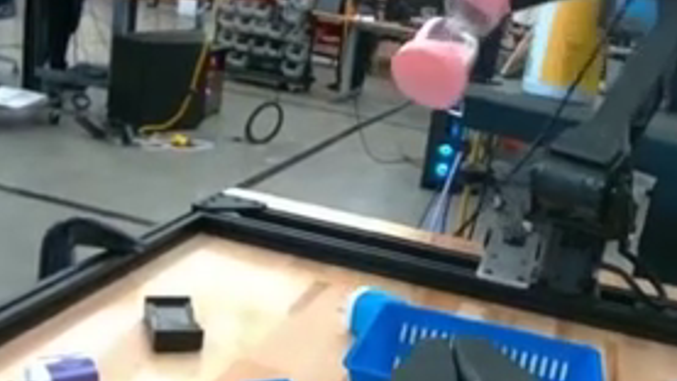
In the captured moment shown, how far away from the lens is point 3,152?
3.96m

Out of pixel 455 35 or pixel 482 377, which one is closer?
pixel 482 377

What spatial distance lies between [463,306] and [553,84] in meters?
0.51

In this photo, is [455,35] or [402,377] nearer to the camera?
[402,377]

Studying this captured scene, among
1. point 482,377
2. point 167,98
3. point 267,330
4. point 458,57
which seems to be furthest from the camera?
point 167,98

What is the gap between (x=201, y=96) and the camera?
15.758 feet

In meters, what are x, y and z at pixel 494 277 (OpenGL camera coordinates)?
(0.148, -0.082, -0.739)

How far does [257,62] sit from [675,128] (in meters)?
4.40

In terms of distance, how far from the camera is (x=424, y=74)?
0.43 metres

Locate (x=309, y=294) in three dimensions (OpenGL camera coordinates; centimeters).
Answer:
(-2.5, -9.1, -69.1)

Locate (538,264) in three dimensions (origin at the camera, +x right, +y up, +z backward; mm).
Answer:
(190, -71, -740)

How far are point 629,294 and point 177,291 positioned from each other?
0.42m

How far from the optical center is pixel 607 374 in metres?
0.61

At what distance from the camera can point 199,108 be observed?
15.798 feet

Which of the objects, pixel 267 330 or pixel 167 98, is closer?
pixel 267 330

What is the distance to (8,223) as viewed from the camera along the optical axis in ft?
10.12

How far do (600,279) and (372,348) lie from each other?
16.06 inches

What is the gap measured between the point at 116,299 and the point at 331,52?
189.63 inches

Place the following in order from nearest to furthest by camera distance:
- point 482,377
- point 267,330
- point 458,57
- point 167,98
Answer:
1. point 482,377
2. point 458,57
3. point 267,330
4. point 167,98

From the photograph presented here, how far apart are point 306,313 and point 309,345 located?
57mm

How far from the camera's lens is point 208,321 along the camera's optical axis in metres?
0.61

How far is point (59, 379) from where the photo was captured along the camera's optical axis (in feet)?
1.48

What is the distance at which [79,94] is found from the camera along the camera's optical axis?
4.79m
